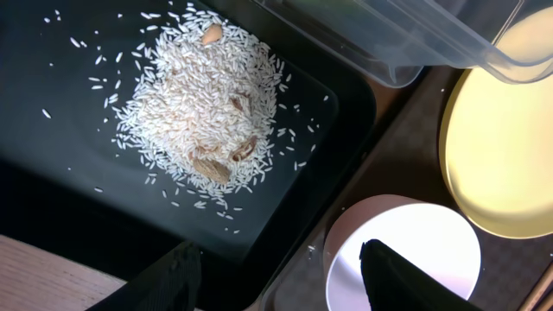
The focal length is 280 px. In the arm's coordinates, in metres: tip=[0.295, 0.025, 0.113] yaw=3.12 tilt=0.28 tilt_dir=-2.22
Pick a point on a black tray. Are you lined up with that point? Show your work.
Black tray: pixel (112, 229)
Where the gripper would land: (251, 164)
Offset right in the picture ≈ -0.103 m
Offset up in the picture ≈ -0.045 m
Picture right, in the arm's axes = (cos(yaw), sin(yaw)) = (cos(3.12), sin(3.12)) = (-1.000, 0.022)
Picture up, in the arm's axes = (-sin(yaw), cos(yaw)) = (-0.022, -1.000)
Move = offset right × picture right + offset up × picture up = -0.103 × (-1.000, 0.022) + (-0.045) × (-0.022, -1.000) = (0.104, 0.043) m
New position = tip + move = (0.295, 0.025) + (0.104, 0.043) = (0.399, 0.068) m
Length of the move = √(0.104² + 0.043²) = 0.113 m
Lined up (within 0.02 m)? 0.113 ≥ 0.02, so no
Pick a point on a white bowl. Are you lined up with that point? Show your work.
White bowl: pixel (423, 230)
Where the gripper would land: (251, 164)
Offset right in the picture ≈ 0.133 m
Offset up in the picture ≈ -0.053 m
Picture right, in the arm's axes = (cos(yaw), sin(yaw)) = (cos(3.12), sin(3.12)) = (-1.000, 0.022)
Picture up, in the arm's axes = (-sin(yaw), cos(yaw)) = (-0.022, -1.000)
Move = offset right × picture right + offset up × picture up = 0.133 × (-1.000, 0.022) + (-0.053) × (-0.022, -1.000) = (-0.132, 0.056) m
New position = tip + move = (0.295, 0.025) + (-0.132, 0.056) = (0.163, 0.081) m
Length of the move = √((-0.132)² + 0.056²) = 0.143 m
Lined up (within 0.02 m)? 0.143 ≥ 0.02, so no
